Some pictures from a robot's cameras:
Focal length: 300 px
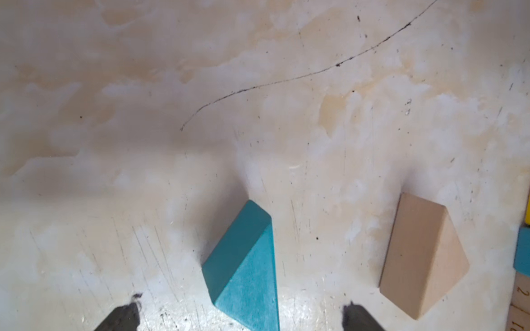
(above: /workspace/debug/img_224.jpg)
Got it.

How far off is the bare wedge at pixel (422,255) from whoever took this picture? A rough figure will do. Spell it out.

Seventeen centimetres

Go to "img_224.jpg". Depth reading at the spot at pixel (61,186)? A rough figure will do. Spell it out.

Twelve centimetres

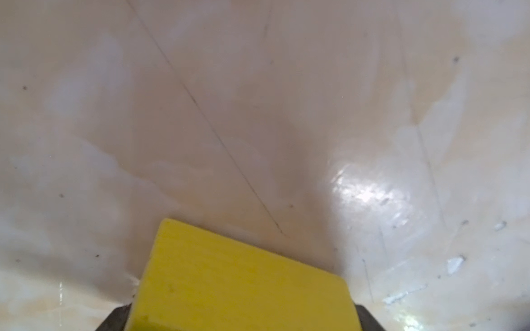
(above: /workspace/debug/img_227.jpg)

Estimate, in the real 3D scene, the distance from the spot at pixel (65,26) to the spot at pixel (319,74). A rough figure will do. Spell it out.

Five centimetres

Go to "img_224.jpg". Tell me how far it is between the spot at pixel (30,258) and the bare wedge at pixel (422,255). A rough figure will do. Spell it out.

Nineteen centimetres

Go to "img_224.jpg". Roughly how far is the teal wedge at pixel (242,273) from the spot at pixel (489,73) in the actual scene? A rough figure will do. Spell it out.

Nineteen centimetres

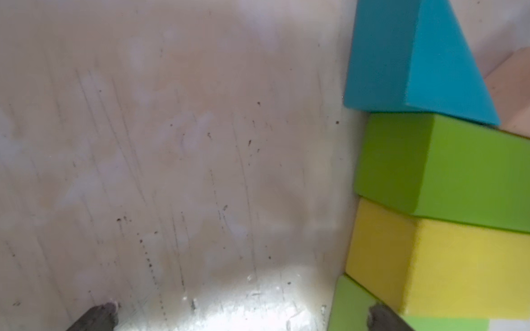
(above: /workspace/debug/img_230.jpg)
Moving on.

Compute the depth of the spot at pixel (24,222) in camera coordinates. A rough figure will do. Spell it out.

Eight centimetres

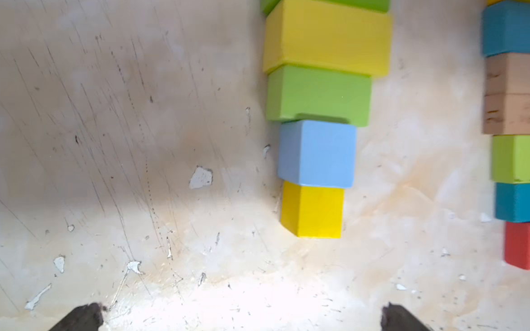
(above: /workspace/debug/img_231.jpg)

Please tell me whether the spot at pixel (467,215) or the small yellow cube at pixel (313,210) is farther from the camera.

The spot at pixel (467,215)

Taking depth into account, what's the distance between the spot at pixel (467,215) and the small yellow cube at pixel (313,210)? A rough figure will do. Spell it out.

Thirteen centimetres

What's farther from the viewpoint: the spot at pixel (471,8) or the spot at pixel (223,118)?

The spot at pixel (471,8)

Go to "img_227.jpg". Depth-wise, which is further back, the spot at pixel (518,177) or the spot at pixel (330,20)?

The spot at pixel (518,177)

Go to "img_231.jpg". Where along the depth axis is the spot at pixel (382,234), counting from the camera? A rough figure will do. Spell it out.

Twenty centimetres

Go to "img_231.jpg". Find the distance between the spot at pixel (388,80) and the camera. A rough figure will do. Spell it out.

Twenty centimetres

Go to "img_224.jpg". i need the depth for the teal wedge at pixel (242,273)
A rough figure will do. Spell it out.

Twelve centimetres

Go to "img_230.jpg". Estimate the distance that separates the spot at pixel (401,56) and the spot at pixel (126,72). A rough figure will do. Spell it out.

Eight centimetres

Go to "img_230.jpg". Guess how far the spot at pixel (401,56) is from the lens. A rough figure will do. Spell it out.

Nine centimetres

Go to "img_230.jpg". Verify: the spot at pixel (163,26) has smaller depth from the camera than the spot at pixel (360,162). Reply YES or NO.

YES

